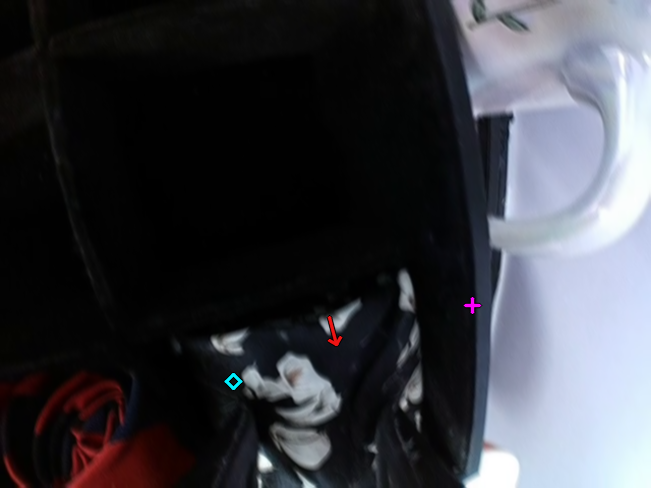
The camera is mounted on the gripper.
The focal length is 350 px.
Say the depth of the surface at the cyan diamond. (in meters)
~0.081 m.
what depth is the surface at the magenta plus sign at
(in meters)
~0.076 m.
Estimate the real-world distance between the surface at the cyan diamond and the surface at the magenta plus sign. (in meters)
~0.061 m.
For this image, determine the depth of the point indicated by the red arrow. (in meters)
~0.083 m.
